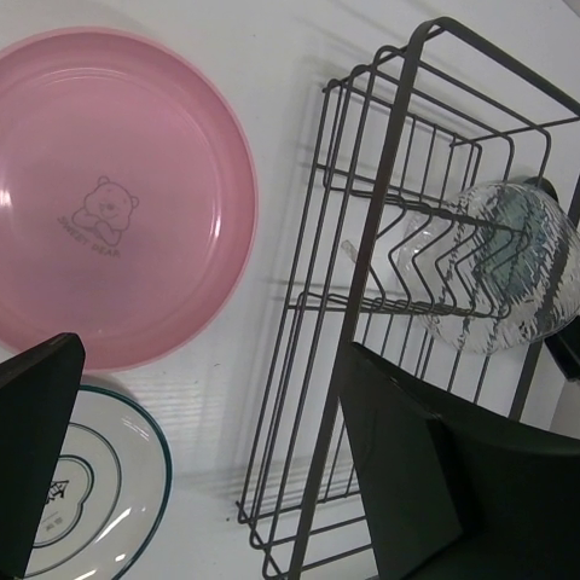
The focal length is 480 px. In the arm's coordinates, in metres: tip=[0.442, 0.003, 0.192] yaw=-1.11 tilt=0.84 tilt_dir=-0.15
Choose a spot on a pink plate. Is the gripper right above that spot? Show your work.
Pink plate: at (90, 181)
Going straight down, the gripper lands at: (67, 268)
Error right in the picture ≈ 0.016 m
Error up in the picture ≈ 0.051 m
Picture right, in the arm's axes = (cos(yaw), sin(yaw)) = (cos(-1.11), sin(-1.11)) = (0.445, -0.896)
Picture up, in the arm's axes = (-sin(yaw), cos(yaw)) = (0.896, 0.445)
Move = error right × picture right + error up × picture up = 0.016 × (0.445, -0.896) + 0.051 × (0.896, 0.445) = (0.053, 0.008) m
Target = tip + move = (0.442, 0.003) + (0.053, 0.008) = (0.495, 0.011) m
Distance to move = √(0.053² + 0.008²) = 0.054 m
Lined up (within 0.02 m)? 0.054 ≥ 0.02, so no
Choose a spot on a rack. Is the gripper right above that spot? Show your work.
Rack: at (423, 123)
Going straight down, the gripper lands at: (67, 268)
Error right in the picture ≈ 0.332 m
Error up in the picture ≈ 0.106 m
Picture right, in the arm's axes = (cos(yaw), sin(yaw)) = (cos(-1.11), sin(-1.11)) = (0.445, -0.896)
Picture up, in the arm's axes = (-sin(yaw), cos(yaw)) = (0.896, 0.445)
Move = error right × picture right + error up × picture up = 0.332 × (0.445, -0.896) + 0.106 × (0.896, 0.445) = (0.243, -0.250) m
Target = tip + move = (0.442, 0.003) + (0.243, -0.250) = (0.685, -0.247) m
Distance to move = √(0.243² + (-0.250)²) = 0.349 m
Lined up (within 0.02 m)? 0.349 ≥ 0.02, so no
